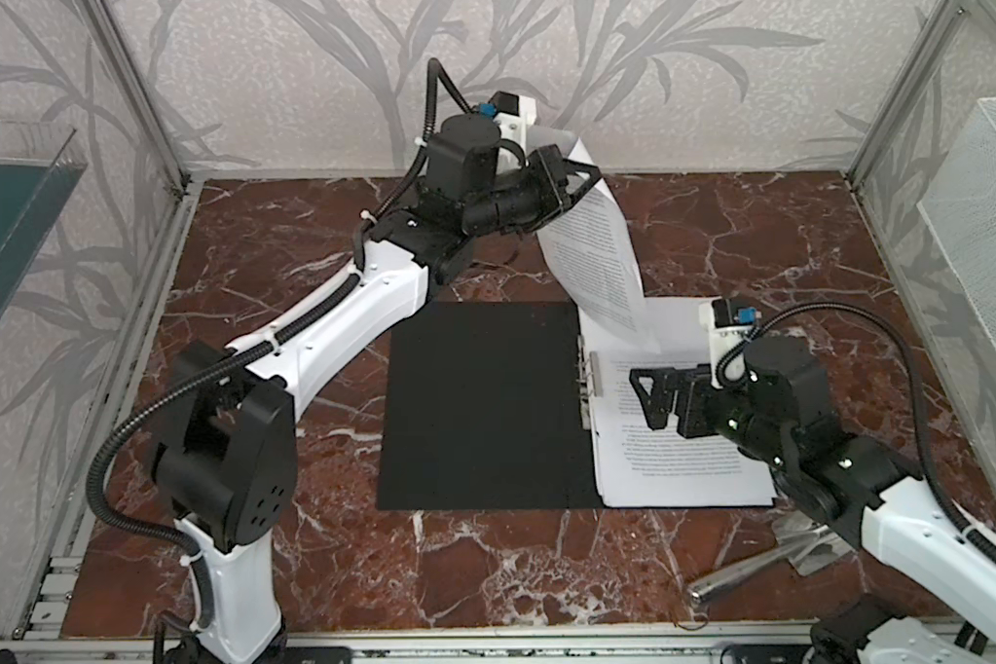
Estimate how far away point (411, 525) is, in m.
0.868
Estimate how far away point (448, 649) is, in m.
0.790
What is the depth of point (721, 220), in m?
1.184
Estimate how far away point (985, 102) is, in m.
0.808
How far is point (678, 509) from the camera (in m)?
0.887
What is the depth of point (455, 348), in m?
1.016
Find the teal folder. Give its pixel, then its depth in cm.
(525, 441), 93.0 cm
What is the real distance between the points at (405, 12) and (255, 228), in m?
0.424
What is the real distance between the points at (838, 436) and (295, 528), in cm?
61.6
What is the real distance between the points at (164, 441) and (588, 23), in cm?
81.5
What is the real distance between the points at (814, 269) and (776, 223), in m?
0.101
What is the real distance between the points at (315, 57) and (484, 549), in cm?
73.8
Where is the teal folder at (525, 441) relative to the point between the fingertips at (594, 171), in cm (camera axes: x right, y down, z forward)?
-7.2, 33.9, 12.1
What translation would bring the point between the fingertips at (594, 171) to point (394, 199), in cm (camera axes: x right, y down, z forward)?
-21.0, 3.7, -12.0
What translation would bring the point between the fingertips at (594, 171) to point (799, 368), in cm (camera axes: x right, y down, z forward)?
14.7, 18.7, -19.4
